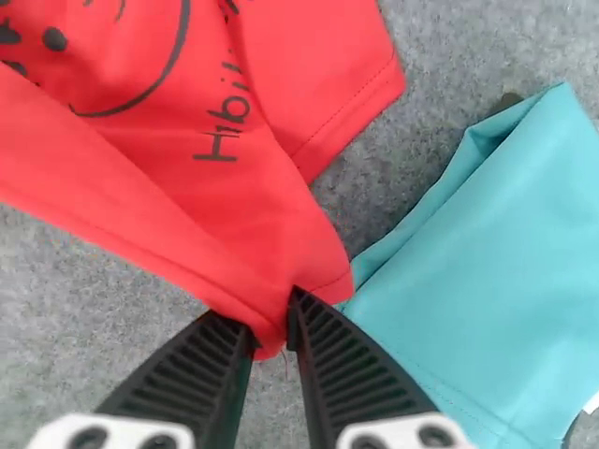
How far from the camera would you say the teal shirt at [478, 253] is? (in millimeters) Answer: Approx. 197 mm.
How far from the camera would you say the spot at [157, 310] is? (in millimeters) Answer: Approx. 208 mm.
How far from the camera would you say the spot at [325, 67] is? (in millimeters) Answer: Approx. 207 mm.
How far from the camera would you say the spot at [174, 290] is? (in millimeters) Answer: Approx. 209 mm.
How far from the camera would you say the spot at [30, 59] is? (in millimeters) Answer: Approx. 176 mm.
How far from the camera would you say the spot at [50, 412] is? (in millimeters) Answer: Approx. 203 mm.
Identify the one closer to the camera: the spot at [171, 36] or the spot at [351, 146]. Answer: The spot at [171, 36].
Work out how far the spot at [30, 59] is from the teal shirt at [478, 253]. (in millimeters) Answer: Approx. 213 mm.
